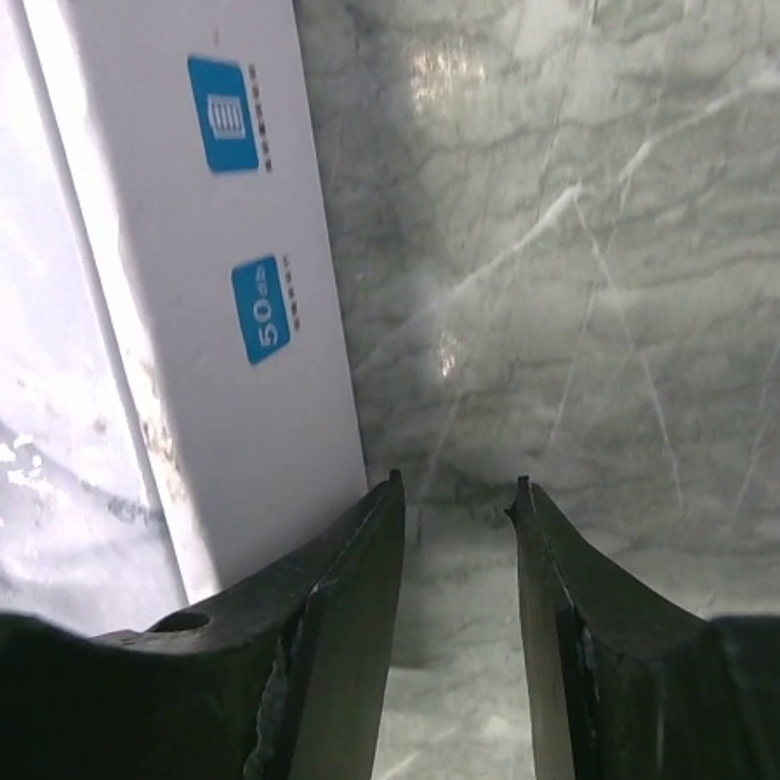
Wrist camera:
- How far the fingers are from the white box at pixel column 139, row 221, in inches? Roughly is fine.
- My estimate: 3 inches.
